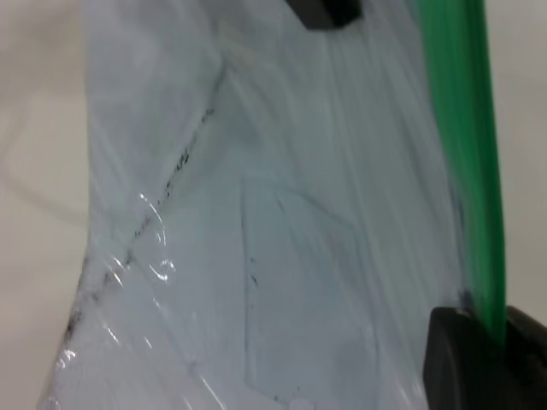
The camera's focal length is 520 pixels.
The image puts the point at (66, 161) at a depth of 12.1 inches.
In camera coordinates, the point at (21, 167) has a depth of 12.1 inches.
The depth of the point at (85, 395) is 10.5 inches.
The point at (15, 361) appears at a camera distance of 10.8 inches.
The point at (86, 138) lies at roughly 12.1 inches from the camera.
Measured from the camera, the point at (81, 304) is 11.1 inches away.
